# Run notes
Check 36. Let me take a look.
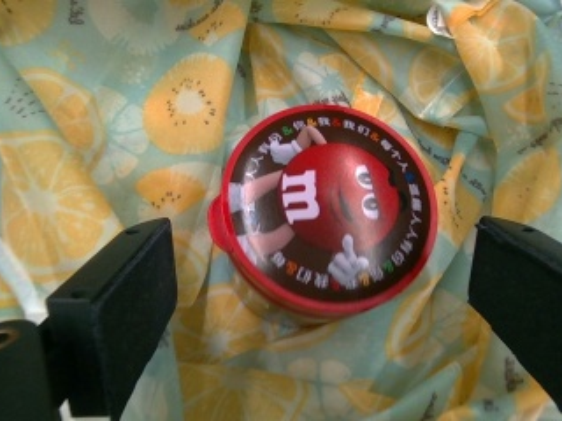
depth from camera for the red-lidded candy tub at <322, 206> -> 10.7 centimetres
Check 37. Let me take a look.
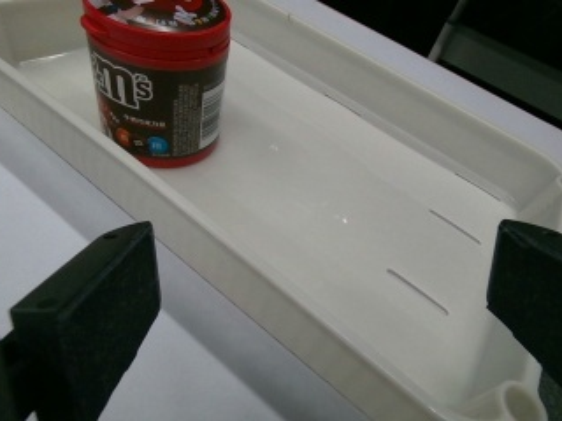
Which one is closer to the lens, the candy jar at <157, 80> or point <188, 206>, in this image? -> Point <188, 206>
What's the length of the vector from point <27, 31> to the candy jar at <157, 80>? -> 13.2 centimetres
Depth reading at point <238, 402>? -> 14.2 centimetres
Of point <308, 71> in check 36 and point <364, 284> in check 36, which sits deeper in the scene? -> Point <308, 71> in check 36
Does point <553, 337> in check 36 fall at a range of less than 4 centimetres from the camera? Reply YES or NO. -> NO
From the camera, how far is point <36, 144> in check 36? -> 12.9 centimetres
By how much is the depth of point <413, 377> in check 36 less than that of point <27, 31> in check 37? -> 8.3 centimetres
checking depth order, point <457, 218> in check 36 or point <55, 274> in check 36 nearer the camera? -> Point <55, 274> in check 36
